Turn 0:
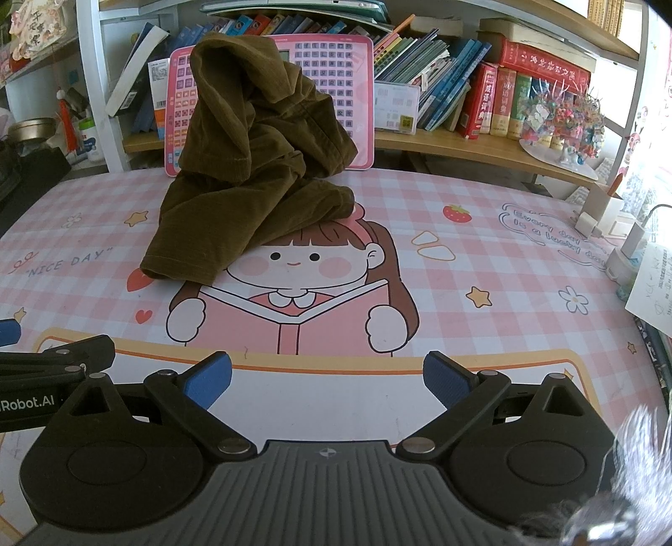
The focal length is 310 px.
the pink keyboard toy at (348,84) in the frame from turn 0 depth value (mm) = 385
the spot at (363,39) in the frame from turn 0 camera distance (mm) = 360
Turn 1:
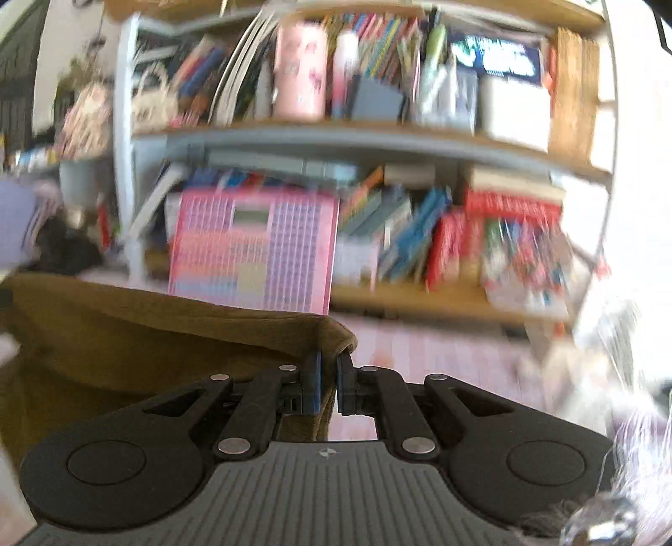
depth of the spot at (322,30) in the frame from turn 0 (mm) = 363
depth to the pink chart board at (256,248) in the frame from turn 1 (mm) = 544
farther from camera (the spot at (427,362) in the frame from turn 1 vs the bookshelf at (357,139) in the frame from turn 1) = bookshelf at (357,139) in the frame from turn 1
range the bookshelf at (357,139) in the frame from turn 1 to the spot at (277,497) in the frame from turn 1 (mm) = 579
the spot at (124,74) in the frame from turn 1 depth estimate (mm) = 445
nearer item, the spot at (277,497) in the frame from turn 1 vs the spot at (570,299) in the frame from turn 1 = spot at (277,497) in the frame from turn 1
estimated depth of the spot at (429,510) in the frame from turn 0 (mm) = 37
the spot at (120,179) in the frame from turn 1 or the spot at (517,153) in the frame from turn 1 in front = spot at (517,153) in the frame from turn 1
